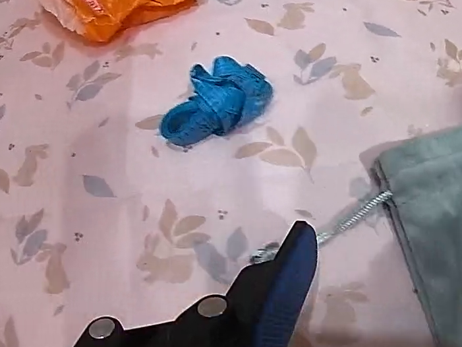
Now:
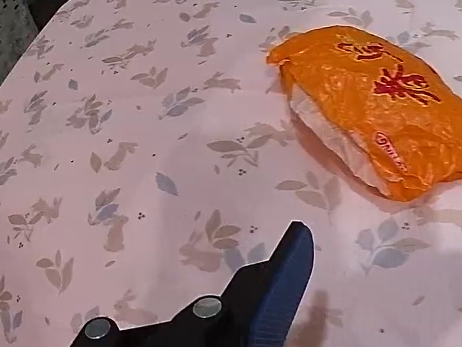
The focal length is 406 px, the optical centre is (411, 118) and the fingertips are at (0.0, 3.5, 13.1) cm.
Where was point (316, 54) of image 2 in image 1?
out of view
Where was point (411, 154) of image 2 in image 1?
[108, 0]
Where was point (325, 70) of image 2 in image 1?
out of view
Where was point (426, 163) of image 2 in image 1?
[119, 4]
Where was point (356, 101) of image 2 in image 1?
out of view
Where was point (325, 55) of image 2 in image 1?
out of view
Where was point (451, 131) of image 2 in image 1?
out of view
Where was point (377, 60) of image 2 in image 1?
out of view
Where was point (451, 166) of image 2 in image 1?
[136, 0]
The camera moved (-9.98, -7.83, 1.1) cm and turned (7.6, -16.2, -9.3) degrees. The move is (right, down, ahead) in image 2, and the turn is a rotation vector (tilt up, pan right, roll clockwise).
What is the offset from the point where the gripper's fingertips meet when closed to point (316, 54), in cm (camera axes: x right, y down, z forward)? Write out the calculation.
Match in image 1: out of view, so can't triangulate
Estimated depth: about 21.9 cm
Right of the camera: about -5.3 cm
Down from the camera: about -3.6 cm
From the fingertips = (right, down, depth) - fingertips = (-5.3, -3.6, 21.9) - (0.0, 3.5, 13.1) = (-5.3, -7.1, 8.8) cm
Between the fingers? no
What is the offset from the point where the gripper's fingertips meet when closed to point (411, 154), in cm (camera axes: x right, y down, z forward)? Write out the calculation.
Match in image 1: (108, 0)
Lens distortion: too large to triangulate
Estimated depth: about 20.0 cm
Right of the camera = (x - centre x) * depth / focal length = (411 - 411) * 20.0 / 406 = 0.0 cm
Down from the camera = (y - centre y) * depth / focal length = (154 - 118) * 20.0 / 406 = 1.8 cm
From the fingertips = (right, down, depth) - fingertips = (0.0, 1.8, 20.0) - (0.0, 3.5, 13.1) = (0.0, -1.7, 6.9) cm
Between the fingers? no
